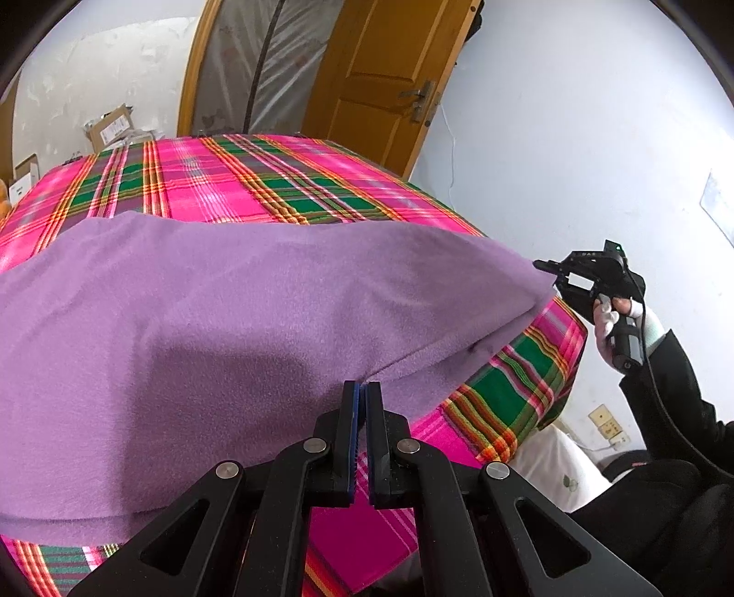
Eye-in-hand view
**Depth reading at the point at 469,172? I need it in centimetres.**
99.5 centimeters

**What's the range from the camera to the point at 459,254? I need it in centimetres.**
27.9 centimeters

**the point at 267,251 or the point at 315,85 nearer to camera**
The point at 267,251

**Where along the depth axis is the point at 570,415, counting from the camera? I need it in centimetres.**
92.0 centimeters

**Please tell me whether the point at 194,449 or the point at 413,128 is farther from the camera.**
The point at 413,128

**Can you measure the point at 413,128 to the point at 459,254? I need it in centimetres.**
90.1 centimeters

